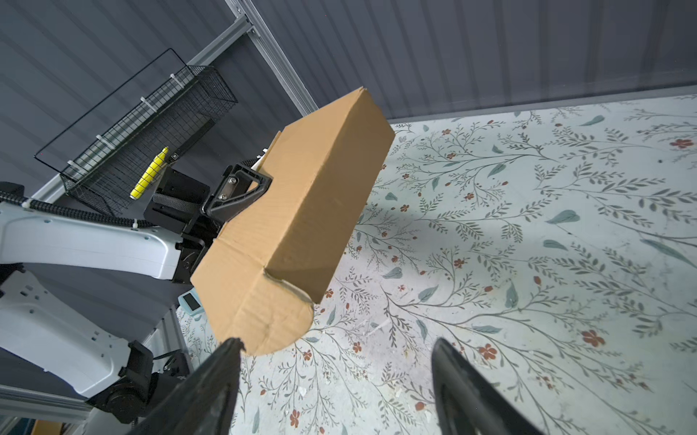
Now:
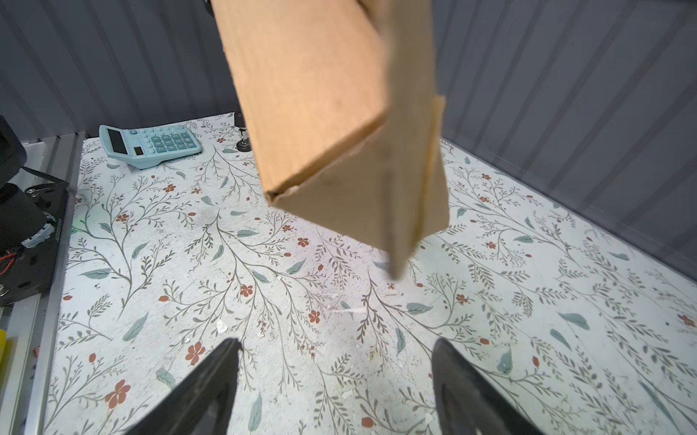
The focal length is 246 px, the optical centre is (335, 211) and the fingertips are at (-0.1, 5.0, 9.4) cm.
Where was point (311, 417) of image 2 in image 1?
[381, 423]
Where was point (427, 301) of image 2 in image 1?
[432, 283]
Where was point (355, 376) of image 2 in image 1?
[399, 376]
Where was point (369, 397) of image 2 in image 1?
[415, 386]
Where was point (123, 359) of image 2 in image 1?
out of view
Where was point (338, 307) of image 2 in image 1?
[370, 329]
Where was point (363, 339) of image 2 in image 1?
[396, 344]
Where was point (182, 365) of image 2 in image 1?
[291, 430]
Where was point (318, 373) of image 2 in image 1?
[374, 388]
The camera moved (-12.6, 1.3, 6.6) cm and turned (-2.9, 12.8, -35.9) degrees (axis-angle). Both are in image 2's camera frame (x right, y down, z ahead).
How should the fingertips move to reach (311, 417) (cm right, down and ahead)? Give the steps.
Match in image 1: (381, 423)
Lens distortion: small, but non-square pixels can throw off triangulation
Estimated depth ~ 21.5 cm
Right of the camera ~ -2.1 cm
Down from the camera ~ 17.0 cm
From the fingertips = (right, down, depth) - fingertips = (-2.1, 17.0, 21.5) - (-0.1, 5.0, 9.4) = (-2.0, 12.0, 12.1) cm
Between the fingers? no
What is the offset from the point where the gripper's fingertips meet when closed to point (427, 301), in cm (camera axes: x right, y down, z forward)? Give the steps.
Match in image 1: (432, 283)
Lens distortion: small
Corrected for the turn = (432, 283) rotated by (2.9, -12.8, 35.9) degrees = (323, 292)
Shift in x = 323 - 427 = -104 px
Pixels from centre = 323 - 335 = -12 px
Depth = (focal length * move right - pixels from centre * move ahead) / shift = (246 * (-12.6) - (-12) * 6.6) / (-104) = (-3099.6 - (-79.2)) / (-104) = -3020.4 / (-104) = 29.0 cm
Right of the camera ~ 10.9 cm
Down from the camera ~ 10.0 cm
From the fingertips = (right, down, depth) - fingertips = (10.9, 10.0, 29.0) - (-0.1, 5.0, 9.4) = (11.0, 5.0, 19.6) cm
Between the fingers? no
